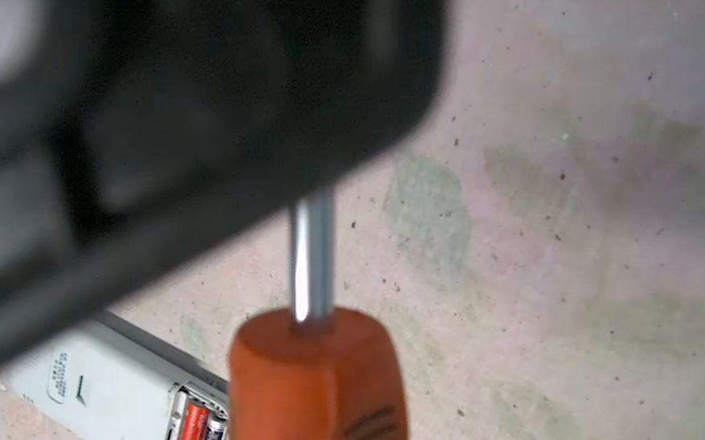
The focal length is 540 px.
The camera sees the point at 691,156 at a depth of 187 millimetres.
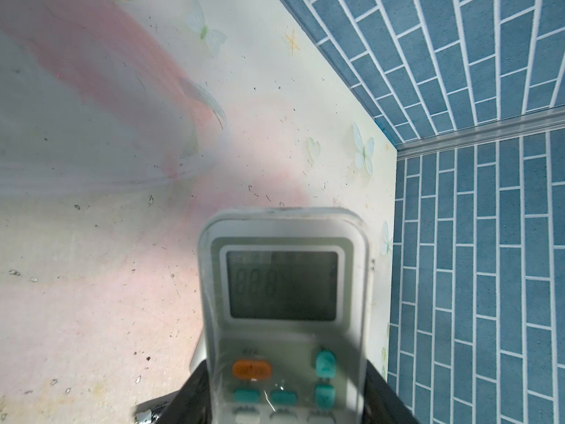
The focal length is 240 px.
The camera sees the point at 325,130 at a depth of 409 millimetres.
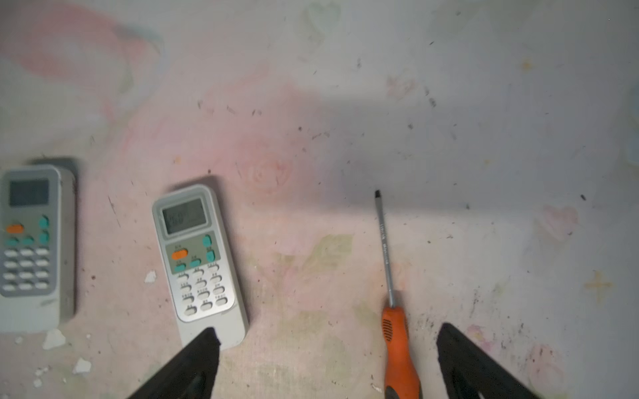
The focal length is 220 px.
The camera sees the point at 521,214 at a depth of 217 millimetres.
